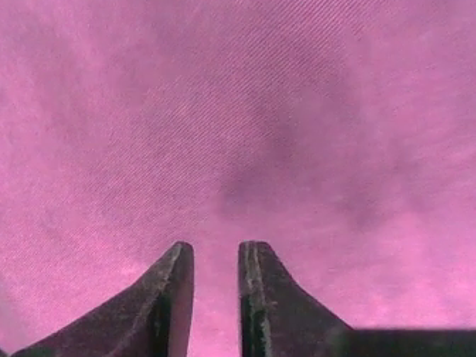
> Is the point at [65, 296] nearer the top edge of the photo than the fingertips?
No
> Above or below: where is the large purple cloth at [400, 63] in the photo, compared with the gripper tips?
Above
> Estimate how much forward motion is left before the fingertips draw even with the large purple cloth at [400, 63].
19 mm
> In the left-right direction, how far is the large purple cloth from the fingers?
Right: 44 mm
